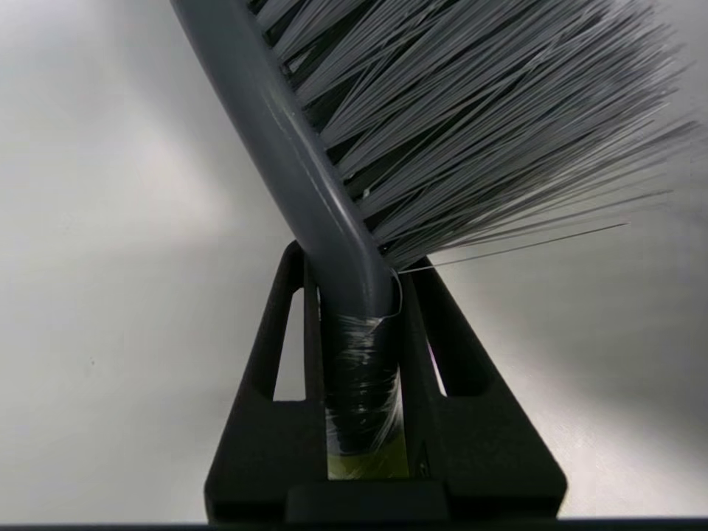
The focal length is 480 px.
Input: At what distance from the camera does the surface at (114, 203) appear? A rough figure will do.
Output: Maybe 15 cm.
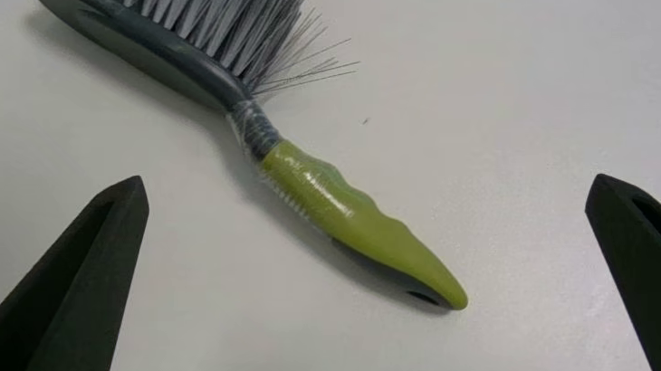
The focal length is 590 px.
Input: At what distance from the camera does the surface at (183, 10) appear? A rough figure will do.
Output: Maybe 30 cm.
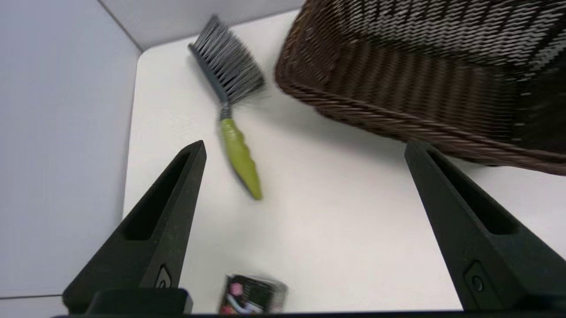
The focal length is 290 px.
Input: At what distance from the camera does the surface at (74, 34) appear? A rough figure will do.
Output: Maybe 39 cm.
